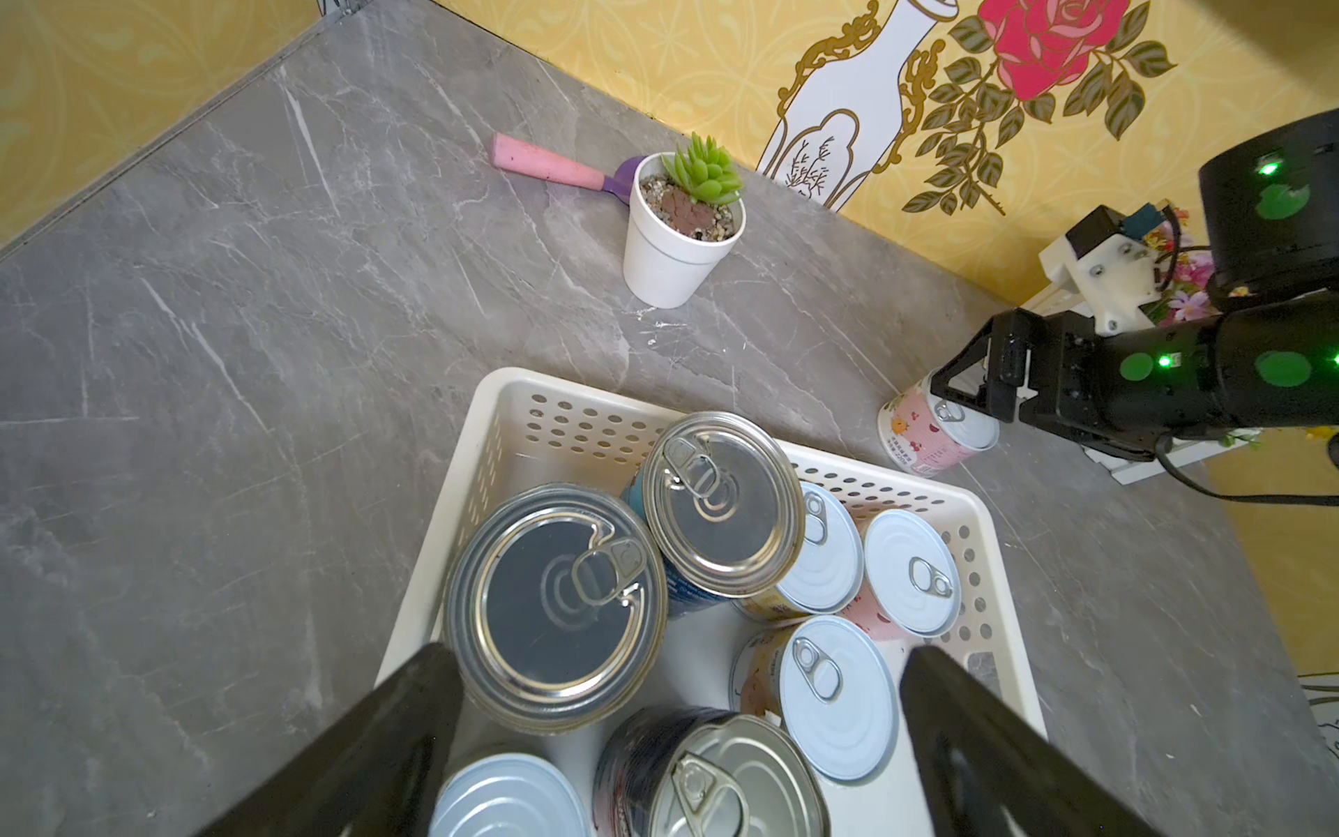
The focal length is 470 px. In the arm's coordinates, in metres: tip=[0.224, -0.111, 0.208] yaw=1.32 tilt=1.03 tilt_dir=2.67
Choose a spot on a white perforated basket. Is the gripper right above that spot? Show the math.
White perforated basket: at (546, 428)
Spot straight below the gripper: (585, 682)
Gap right in the image ≈ -0.024 m
Gap up in the image ≈ 0.128 m
Image right, in the arm's axes = (cos(yaw), sin(yaw)) = (cos(1.32), sin(1.32)) = (0.248, 0.969)
Image up, in the arm's axes = (-sin(yaw), cos(yaw)) = (-0.969, 0.248)
Move = gap right * image right + gap up * image up = -0.024 * (0.248, 0.969) + 0.128 * (-0.969, 0.248) = (-0.130, 0.008) m
New position = tip + move = (0.224, -0.111) + (-0.130, 0.008) = (0.094, -0.103) m
Length of the move = sqrt((-0.130)^2 + 0.008^2) = 0.130 m
Lined up (within 0.02 m)? 0.130 >= 0.02, so no
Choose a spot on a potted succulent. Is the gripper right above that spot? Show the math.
Potted succulent: at (685, 216)
Spot straight below the gripper: (585, 682)
Gap right in the image ≈ 0.055 m
Gap up in the image ≈ 0.293 m
Image right, in the arm's axes = (cos(yaw), sin(yaw)) = (cos(1.32), sin(1.32)) = (0.248, 0.969)
Image up, in the arm's axes = (-sin(yaw), cos(yaw)) = (-0.969, 0.248)
Move = gap right * image right + gap up * image up = 0.055 * (0.248, 0.969) + 0.293 * (-0.969, 0.248) = (-0.270, 0.126) m
New position = tip + move = (0.224, -0.111) + (-0.270, 0.126) = (-0.046, 0.015) m
Length of the move = sqrt((-0.270)^2 + 0.126^2) = 0.298 m
Lined up (within 0.02 m)? 0.298 >= 0.02, so no
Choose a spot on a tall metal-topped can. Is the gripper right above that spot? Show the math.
Tall metal-topped can: at (718, 498)
Spot straight below the gripper: (585, 682)
Gap right in the image ≈ 0.059 m
Gap up in the image ≈ 0.074 m
Image right, in the arm's axes = (cos(yaw), sin(yaw)) = (cos(1.32), sin(1.32)) = (0.248, 0.969)
Image up, in the arm's axes = (-sin(yaw), cos(yaw)) = (-0.969, 0.248)
Move = gap right * image right + gap up * image up = 0.059 * (0.248, 0.969) + 0.074 * (-0.969, 0.248) = (-0.057, 0.076) m
New position = tip + move = (0.224, -0.111) + (-0.057, 0.076) = (0.167, -0.035) m
Length of the move = sqrt((-0.057)^2 + 0.076^2) = 0.095 m
Lined up (within 0.02 m)? 0.095 >= 0.02, so no
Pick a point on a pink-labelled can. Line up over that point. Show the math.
Pink-labelled can: at (932, 431)
Spot straight below the gripper: (585, 682)
Gap right in the image ≈ 0.285 m
Gap up in the image ≈ 0.174 m
Image right, in the arm's axes = (cos(yaw), sin(yaw)) = (cos(1.32), sin(1.32)) = (0.248, 0.969)
Image up, in the arm's axes = (-sin(yaw), cos(yaw)) = (-0.969, 0.248)
Move = gap right * image right + gap up * image up = 0.285 * (0.248, 0.969) + 0.174 * (-0.969, 0.248) = (-0.098, 0.319) m
New position = tip + move = (0.224, -0.111) + (-0.098, 0.319) = (0.126, 0.208) m
Length of the move = sqrt((-0.098)^2 + 0.319^2) = 0.334 m
Lined up before the move (within 0.02 m)? 0.334 >= 0.02, so no
